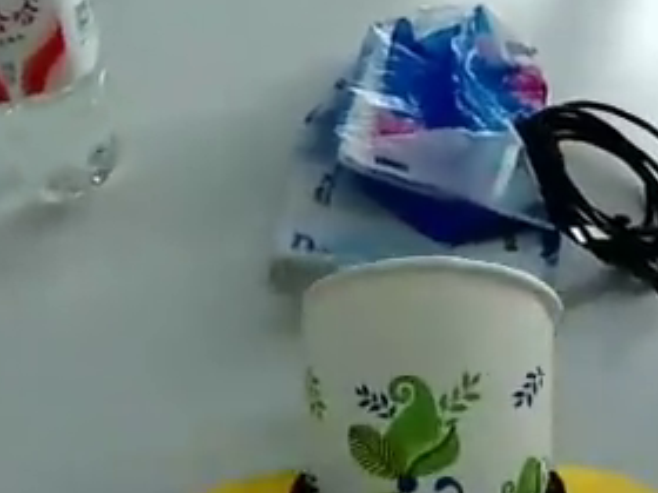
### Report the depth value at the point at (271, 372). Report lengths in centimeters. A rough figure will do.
17 centimeters

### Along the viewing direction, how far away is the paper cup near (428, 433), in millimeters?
86 millimeters

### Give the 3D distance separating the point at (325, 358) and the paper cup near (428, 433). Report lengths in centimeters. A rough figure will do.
3 centimeters

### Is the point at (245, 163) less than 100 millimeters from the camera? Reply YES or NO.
NO

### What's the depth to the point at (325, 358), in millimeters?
102 millimeters

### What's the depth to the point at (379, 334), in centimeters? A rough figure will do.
10 centimeters

